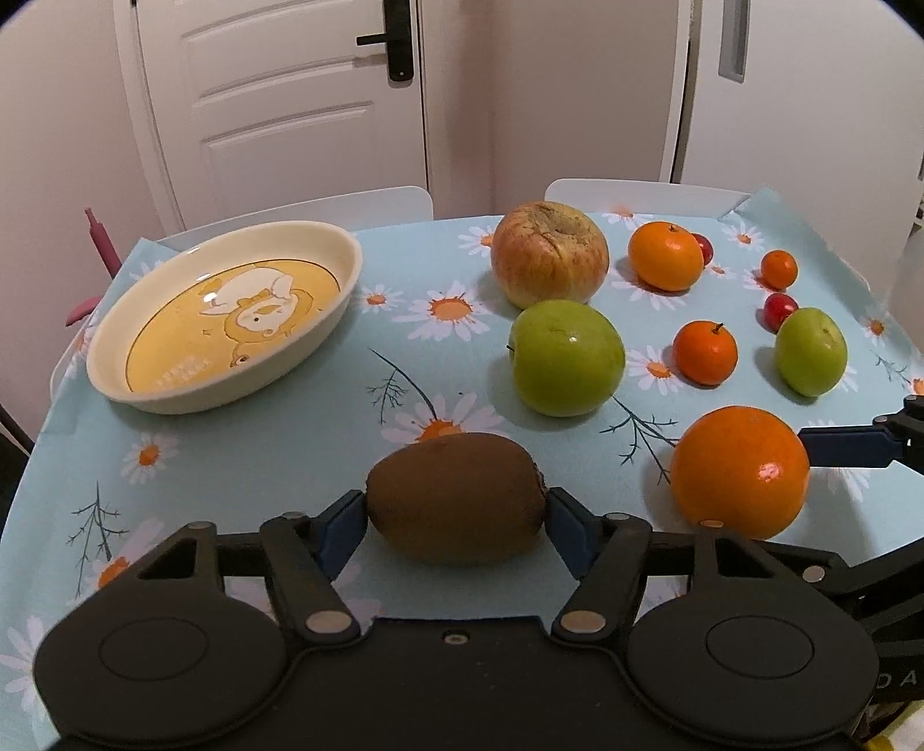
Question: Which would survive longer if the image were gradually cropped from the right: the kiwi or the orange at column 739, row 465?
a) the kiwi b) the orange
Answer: a

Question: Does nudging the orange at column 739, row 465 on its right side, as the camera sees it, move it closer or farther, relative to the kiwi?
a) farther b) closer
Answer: b

